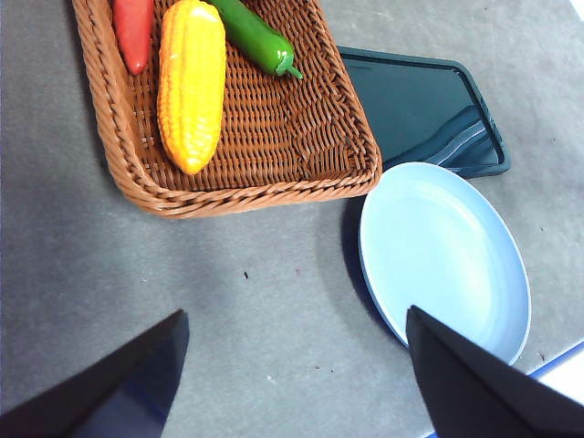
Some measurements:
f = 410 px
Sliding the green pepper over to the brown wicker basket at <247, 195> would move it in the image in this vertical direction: down.
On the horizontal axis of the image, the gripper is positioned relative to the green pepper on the right.
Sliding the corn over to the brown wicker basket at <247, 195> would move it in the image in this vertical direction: down.
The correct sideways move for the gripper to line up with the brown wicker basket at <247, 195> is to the left.
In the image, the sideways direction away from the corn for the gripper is right.
